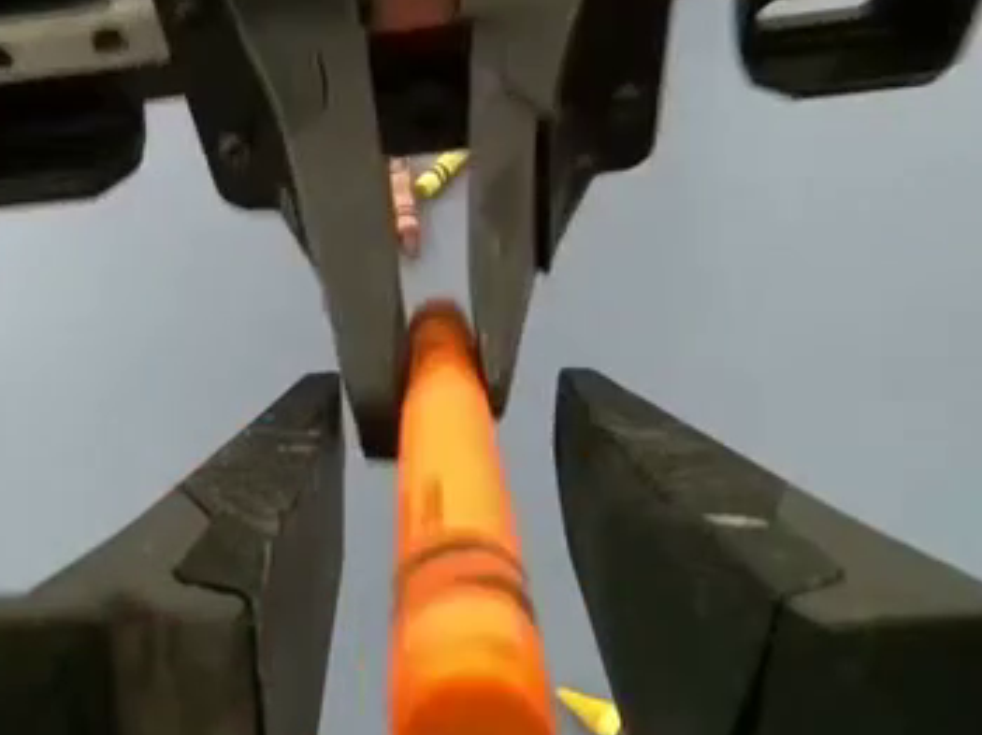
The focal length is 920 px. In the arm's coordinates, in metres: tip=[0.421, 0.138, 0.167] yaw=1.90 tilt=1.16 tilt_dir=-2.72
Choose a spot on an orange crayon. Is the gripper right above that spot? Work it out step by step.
Orange crayon: at (467, 657)
Spot straight below the gripper: (447, 433)
Gap right in the picture ~ 0.003 m
Gap up in the picture ~ -0.041 m
Picture right, in the arm's axes = (cos(yaw), sin(yaw)) = (cos(1.90), sin(1.90)) = (-0.323, 0.946)
Picture up, in the arm's axes = (-sin(yaw), cos(yaw)) = (-0.946, -0.323)
Move = gap right * picture right + gap up * picture up = 0.003 * (-0.323, 0.946) + (-0.041) * (-0.946, -0.323) = (0.038, 0.016) m
New position = tip + move = (0.421, 0.138) + (0.038, 0.016) = (0.459, 0.154) m
Length of the move = sqrt(0.038**2 + 0.016**2) = 0.041 m
Lined up (within 0.02 m)? 0.041 >= 0.02, so no
